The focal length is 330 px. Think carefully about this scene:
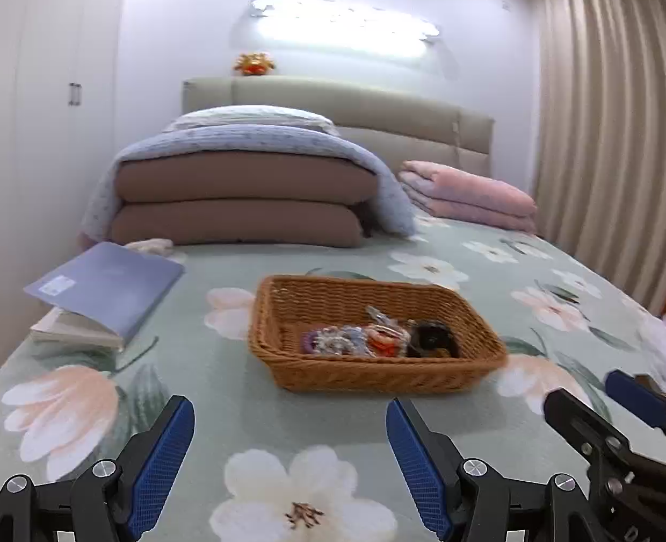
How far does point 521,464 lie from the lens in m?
0.253

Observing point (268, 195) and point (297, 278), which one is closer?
point (297, 278)

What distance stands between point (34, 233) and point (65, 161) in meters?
0.412

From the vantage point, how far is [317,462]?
0.248 meters

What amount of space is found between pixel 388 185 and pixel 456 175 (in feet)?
2.249

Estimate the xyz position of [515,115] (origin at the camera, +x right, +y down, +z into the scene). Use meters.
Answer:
(1.350, -1.159, 1.969)

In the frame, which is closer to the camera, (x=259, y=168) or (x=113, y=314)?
(x=113, y=314)

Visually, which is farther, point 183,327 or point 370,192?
point 370,192

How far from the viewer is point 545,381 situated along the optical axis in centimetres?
38.2

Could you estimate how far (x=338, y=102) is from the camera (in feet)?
5.390

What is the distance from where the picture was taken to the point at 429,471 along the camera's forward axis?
72 mm

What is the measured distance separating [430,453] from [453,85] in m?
2.325

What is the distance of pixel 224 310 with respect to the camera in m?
0.463

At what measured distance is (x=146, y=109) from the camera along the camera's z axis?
160.8cm

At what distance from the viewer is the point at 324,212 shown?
77.5 cm

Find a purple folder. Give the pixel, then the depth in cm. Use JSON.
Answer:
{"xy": [106, 280], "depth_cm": 42.0}

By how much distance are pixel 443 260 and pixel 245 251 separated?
47.5cm

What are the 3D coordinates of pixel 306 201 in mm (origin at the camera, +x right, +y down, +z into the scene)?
(-60, -164, 770)

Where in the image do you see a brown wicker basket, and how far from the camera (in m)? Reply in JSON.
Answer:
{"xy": [375, 375], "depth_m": 0.309}
